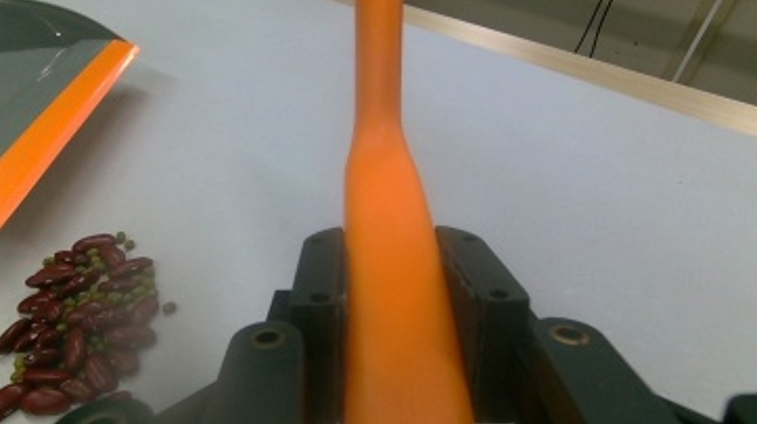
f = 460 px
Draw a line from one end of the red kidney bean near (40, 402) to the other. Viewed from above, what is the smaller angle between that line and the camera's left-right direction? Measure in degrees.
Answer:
6
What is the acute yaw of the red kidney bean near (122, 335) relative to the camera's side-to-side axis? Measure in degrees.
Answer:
8
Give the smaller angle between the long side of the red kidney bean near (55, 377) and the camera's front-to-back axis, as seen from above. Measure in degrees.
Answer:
80
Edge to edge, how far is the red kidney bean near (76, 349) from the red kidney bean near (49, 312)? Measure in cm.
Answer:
1
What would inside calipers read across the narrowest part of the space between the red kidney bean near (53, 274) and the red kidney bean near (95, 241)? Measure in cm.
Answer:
1
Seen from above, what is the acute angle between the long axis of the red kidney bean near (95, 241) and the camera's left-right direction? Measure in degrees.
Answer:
39
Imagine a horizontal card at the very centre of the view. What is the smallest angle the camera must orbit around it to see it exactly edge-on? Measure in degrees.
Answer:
41
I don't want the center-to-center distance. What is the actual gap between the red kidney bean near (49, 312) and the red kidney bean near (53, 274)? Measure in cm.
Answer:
1
